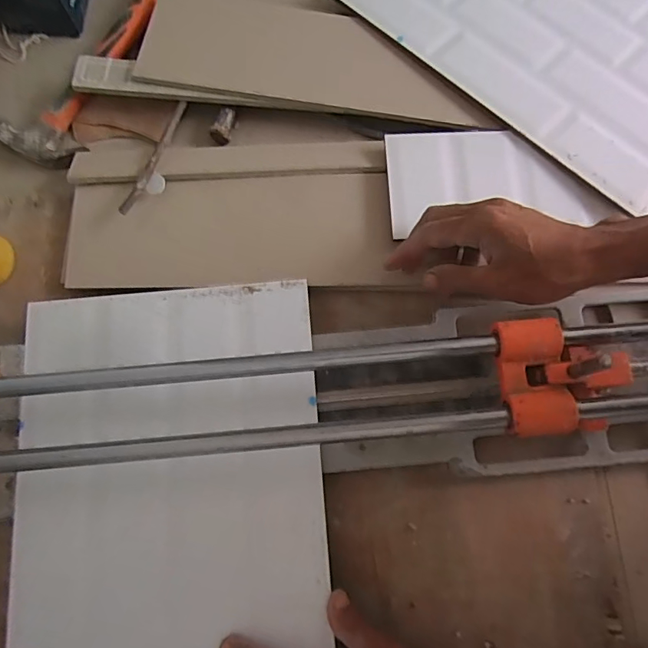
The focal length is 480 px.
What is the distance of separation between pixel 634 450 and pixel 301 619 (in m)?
0.31

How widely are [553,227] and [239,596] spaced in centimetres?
37.9

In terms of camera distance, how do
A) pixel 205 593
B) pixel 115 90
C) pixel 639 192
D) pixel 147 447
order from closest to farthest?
pixel 147 447
pixel 205 593
pixel 639 192
pixel 115 90

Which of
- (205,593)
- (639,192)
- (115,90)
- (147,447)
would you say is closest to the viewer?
(147,447)

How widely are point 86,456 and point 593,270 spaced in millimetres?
390

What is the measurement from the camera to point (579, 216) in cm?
44.4

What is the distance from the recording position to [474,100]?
477 mm

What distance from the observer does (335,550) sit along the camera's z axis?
0.40 meters

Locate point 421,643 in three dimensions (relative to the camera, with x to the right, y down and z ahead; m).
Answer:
(0.079, 0.258, 0.379)

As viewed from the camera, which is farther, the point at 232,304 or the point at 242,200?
the point at 242,200

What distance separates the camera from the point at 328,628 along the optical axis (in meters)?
0.36

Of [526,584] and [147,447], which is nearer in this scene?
[147,447]

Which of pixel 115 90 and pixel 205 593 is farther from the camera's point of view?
pixel 115 90

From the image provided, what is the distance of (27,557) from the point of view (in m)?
0.39

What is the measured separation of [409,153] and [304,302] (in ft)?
0.60

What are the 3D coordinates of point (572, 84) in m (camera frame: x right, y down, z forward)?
(0.248, -0.239, 0.479)

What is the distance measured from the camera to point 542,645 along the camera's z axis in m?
0.38

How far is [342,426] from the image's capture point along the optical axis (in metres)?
0.35

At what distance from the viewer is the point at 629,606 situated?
39.1 cm

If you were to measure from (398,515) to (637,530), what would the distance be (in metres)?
0.21

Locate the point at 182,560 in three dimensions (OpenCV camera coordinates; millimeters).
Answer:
(-117, 197, 395)

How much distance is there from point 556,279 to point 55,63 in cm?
58.2

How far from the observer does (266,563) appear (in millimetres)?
383
